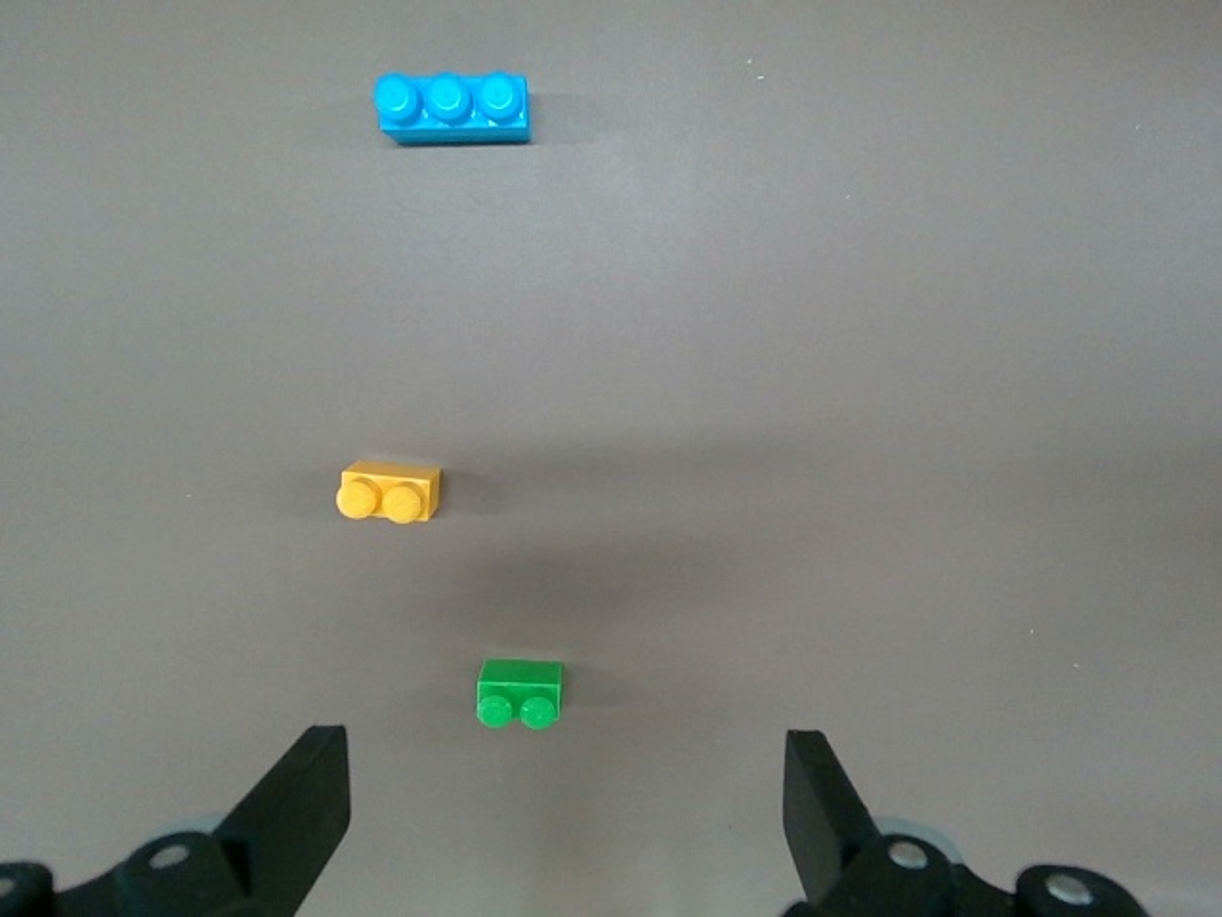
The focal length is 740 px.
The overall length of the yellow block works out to 6.6 cm.
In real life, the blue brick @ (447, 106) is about 9.4 cm long.
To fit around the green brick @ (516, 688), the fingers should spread 6.2 cm.
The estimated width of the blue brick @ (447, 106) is 4.3 cm.
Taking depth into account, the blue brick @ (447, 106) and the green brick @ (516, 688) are 40.7 cm apart.
